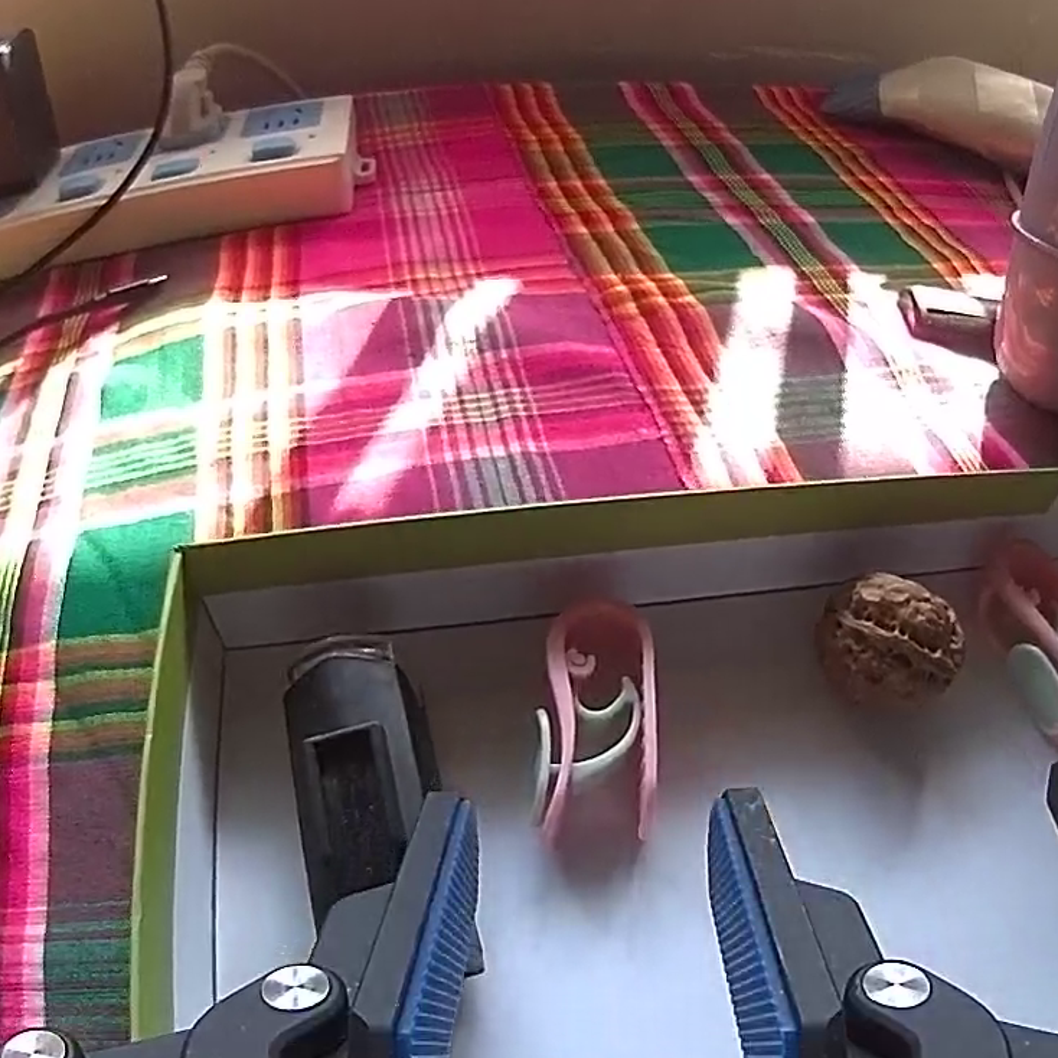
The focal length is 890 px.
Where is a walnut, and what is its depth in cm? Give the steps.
Location: (891, 642)
Endpoints: (888, 573), (892, 700)
Span in the image = √((892 − 888)² + (700 − 573)²) = 127 px
Physical span ≈ 2.6 cm
Distance = focal length × physical span / span in the image = 890 × 2.6 / 127 = 18.2 cm
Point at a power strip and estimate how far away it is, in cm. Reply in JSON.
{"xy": [274, 160], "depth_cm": 29.1}
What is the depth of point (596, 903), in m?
0.158
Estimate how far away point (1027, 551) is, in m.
0.195
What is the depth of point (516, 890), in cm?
15.9
